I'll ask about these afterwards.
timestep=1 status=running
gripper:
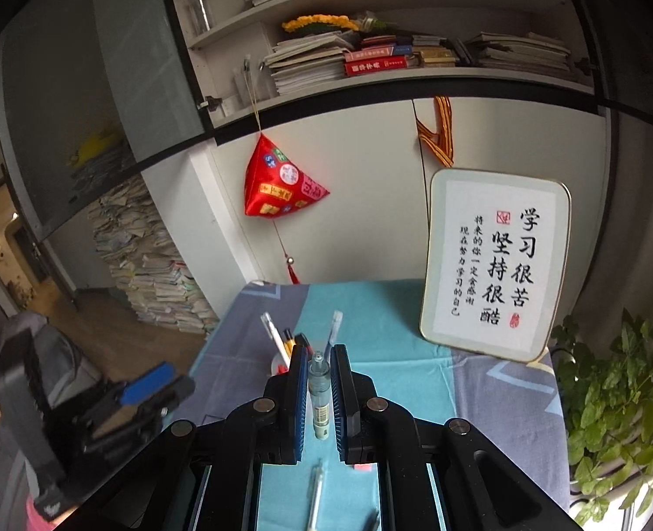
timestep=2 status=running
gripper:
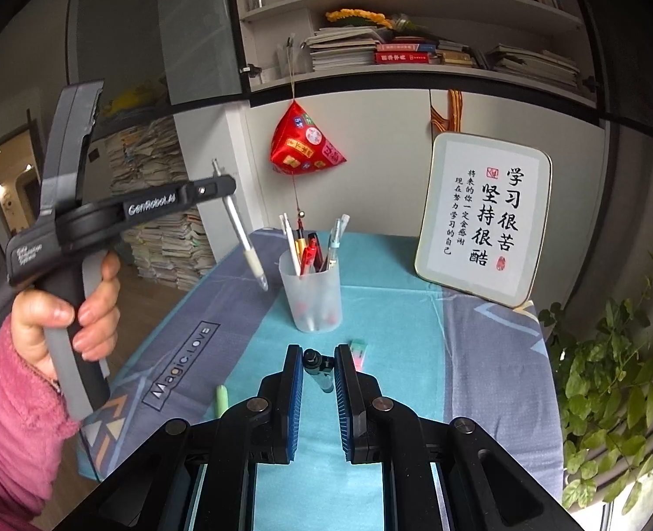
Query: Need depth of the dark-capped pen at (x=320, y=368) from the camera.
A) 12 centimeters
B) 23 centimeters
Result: A)
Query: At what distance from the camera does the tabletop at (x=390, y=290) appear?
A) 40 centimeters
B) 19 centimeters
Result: A)
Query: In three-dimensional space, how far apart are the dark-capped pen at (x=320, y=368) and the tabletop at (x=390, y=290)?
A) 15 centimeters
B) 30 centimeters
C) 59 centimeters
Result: B)
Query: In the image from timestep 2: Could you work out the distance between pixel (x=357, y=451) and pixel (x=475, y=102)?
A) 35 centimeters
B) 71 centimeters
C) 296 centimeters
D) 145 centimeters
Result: B)
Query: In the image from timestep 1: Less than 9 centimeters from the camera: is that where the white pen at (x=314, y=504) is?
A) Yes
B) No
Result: B)
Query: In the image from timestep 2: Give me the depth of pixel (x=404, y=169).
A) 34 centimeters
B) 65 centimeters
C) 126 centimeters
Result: B)
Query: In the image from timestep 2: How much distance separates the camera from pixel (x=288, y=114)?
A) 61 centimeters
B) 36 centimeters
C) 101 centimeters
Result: A)
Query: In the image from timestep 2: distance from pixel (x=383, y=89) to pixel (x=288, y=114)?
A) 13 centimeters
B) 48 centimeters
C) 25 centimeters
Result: C)
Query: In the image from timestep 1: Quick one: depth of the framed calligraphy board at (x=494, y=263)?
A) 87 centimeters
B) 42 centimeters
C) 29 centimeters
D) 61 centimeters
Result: C)
